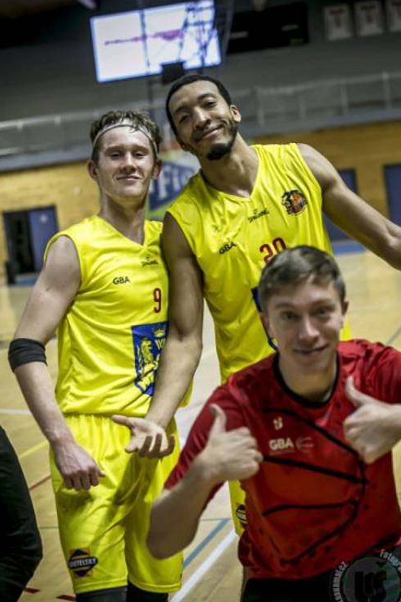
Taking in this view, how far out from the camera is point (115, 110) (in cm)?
348

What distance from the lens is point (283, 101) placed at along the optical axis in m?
24.9

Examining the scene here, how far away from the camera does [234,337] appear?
3.33m

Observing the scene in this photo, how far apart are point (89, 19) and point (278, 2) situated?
19.7ft

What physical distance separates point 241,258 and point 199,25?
20669mm

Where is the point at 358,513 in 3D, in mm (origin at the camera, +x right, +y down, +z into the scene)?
(429, 577, 2374)

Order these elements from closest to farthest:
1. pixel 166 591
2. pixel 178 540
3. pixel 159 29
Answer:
pixel 178 540, pixel 166 591, pixel 159 29

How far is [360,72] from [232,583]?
957 inches

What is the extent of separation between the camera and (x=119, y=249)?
327 cm

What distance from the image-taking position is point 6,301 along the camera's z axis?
20.2 meters

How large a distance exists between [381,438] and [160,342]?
1298mm

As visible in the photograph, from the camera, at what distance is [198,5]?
23.3 meters

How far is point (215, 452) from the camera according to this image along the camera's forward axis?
6.97 ft

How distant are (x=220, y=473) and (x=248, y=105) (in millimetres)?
23688

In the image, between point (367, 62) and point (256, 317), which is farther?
point (367, 62)

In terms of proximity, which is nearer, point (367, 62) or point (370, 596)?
point (370, 596)

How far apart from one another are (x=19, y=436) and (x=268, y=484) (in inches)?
215

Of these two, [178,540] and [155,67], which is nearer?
[178,540]

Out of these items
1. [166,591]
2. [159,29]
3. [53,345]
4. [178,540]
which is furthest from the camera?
[159,29]

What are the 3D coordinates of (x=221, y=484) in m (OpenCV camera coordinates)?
(0.06, 0.49, 2.32)

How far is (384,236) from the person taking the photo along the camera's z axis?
329 cm

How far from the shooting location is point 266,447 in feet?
7.69

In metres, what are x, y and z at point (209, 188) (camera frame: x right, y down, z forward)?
(0.03, -0.43, 3.39)
